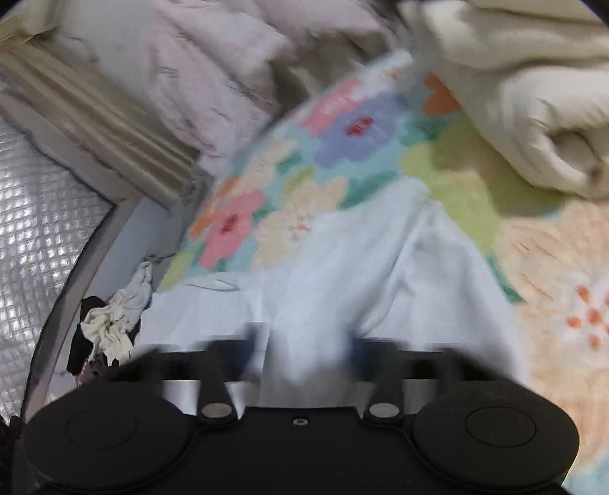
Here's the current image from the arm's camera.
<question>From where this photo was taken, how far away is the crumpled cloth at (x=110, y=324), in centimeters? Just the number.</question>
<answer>65.4</answer>
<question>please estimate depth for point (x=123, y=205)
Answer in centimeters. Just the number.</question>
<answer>127.3</answer>
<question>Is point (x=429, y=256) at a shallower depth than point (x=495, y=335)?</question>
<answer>Nope.</answer>
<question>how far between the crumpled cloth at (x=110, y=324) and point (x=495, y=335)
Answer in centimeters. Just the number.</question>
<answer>83.1</answer>
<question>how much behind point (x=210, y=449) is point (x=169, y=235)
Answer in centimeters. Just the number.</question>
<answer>65.4</answer>
